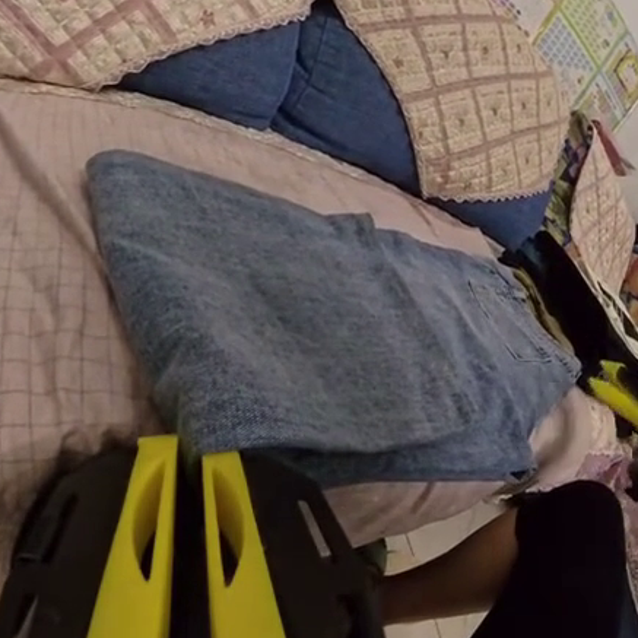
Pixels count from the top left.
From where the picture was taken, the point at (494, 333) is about 0.985 metres away.
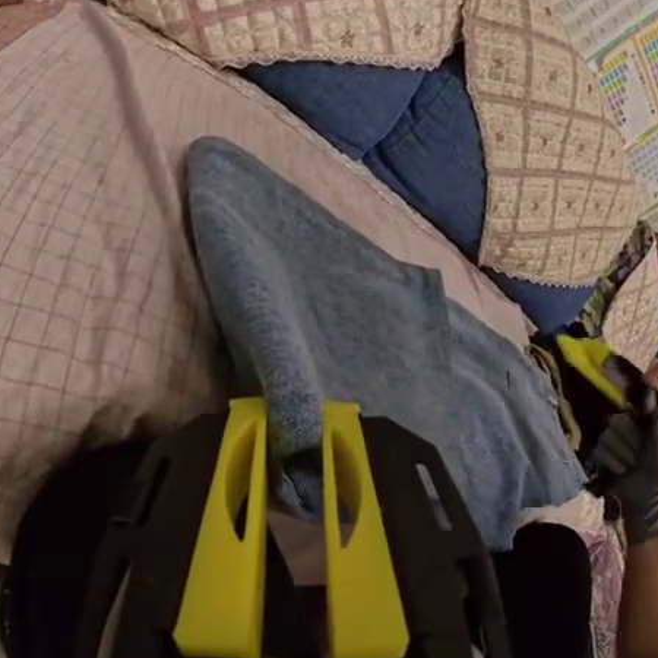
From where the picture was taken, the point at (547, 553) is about 0.770 metres away.
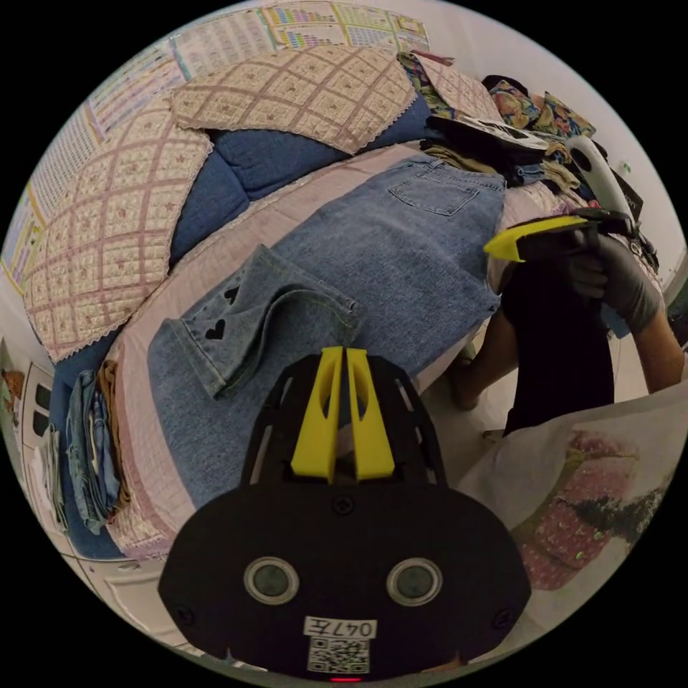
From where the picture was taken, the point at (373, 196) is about 0.556 metres away.
